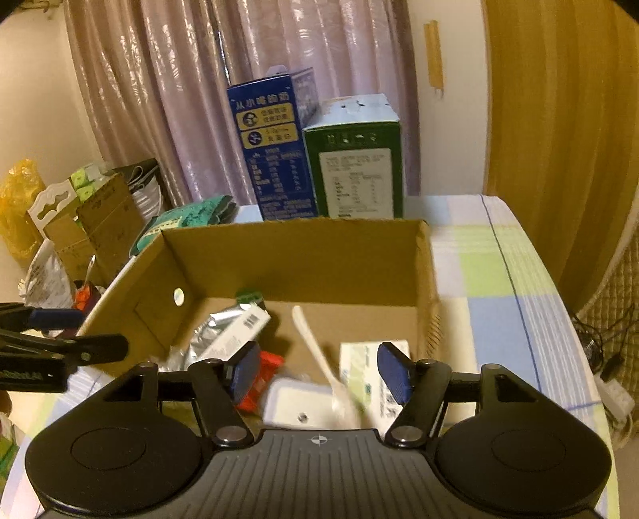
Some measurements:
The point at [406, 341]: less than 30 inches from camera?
yes
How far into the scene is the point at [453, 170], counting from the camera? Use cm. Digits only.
74.2
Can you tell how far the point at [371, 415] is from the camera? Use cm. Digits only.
25.4
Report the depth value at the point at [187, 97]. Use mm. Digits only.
1168
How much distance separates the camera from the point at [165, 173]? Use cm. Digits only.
139.9
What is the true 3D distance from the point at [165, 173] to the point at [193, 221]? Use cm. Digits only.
109.5
